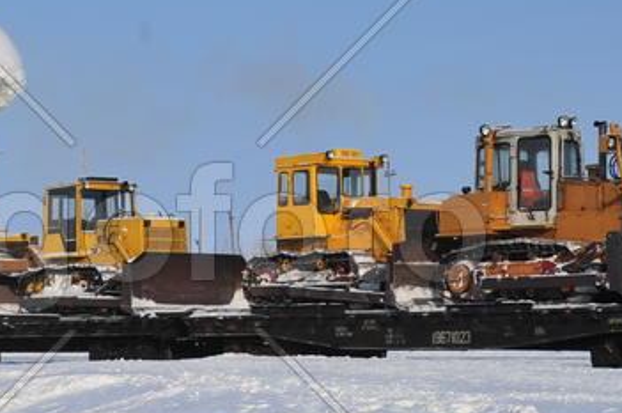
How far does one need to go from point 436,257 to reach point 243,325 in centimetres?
341

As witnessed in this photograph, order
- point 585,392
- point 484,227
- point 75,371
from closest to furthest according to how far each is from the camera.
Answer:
point 585,392 → point 75,371 → point 484,227

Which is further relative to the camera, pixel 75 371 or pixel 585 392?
pixel 75 371

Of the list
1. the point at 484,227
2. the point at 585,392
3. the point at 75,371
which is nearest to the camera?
the point at 585,392

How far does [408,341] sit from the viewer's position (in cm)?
2440

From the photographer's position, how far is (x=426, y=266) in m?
25.5

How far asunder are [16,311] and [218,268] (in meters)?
4.15

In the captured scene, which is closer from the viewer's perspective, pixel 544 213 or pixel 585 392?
pixel 585 392

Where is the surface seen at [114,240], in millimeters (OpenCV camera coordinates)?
(-3790, 648, 29517)

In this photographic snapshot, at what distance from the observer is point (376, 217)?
28.2m

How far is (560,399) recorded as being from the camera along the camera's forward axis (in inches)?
667

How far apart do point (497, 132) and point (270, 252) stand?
678 centimetres

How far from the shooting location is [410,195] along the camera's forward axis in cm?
3101

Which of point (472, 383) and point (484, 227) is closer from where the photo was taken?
point (472, 383)

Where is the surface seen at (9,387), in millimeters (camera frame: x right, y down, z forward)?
(-3974, 2391, 20060)

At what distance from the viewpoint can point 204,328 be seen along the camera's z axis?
26.2m

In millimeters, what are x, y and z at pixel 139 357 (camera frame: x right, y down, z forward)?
(-3032, 2664, 27036)

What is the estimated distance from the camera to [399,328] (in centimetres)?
2450

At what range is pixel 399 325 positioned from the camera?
24.5m

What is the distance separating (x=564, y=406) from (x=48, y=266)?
1582cm

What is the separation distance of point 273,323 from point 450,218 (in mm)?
3386

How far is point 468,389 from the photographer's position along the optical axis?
1825 centimetres

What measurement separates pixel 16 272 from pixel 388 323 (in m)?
8.81
